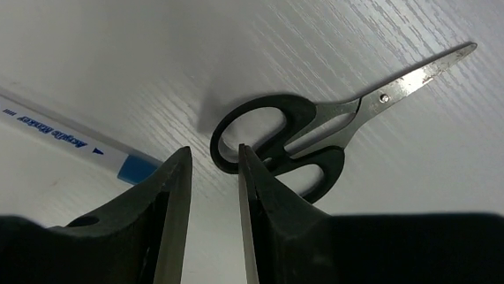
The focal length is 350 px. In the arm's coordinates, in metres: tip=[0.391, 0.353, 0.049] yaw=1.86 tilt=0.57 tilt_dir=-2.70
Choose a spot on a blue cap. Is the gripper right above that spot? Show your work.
Blue cap: pixel (135, 169)
Spot straight below the gripper: (217, 142)
Error right in the image ≈ -0.040 m
Error up in the image ≈ -0.014 m
Image right, in the arm's axes = (cos(yaw), sin(yaw)) = (cos(1.86), sin(1.86)) = (-0.285, 0.958)
Image up, in the arm's axes = (-sin(yaw), cos(yaw)) = (-0.958, -0.285)
Move = error right · image right + error up · image up = -0.040 · (-0.285, 0.958) + (-0.014) · (-0.958, -0.285) = (0.025, -0.034) m
Goal = tip + move = (0.391, 0.353) + (0.025, -0.034) = (0.416, 0.319) m
Distance to move = √(0.025² + (-0.034)²) = 0.042 m
Lined up (within 0.02 m)? 0.042 ≥ 0.02, so no
